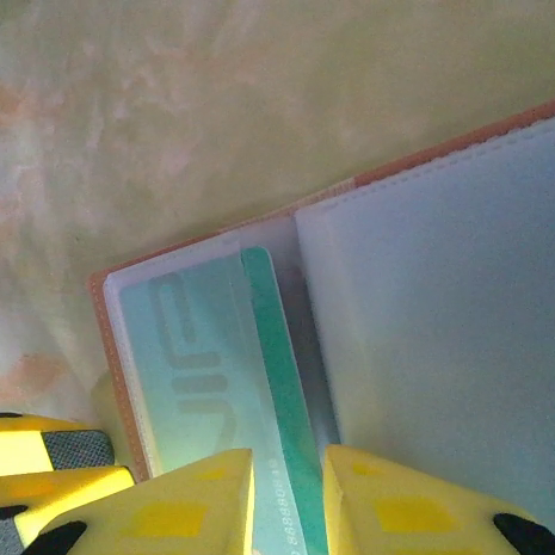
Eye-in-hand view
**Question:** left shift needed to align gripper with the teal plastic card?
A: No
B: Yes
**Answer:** B

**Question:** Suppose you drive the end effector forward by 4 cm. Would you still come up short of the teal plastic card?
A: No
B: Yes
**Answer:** A

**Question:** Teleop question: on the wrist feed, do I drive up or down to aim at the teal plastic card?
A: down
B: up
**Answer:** B

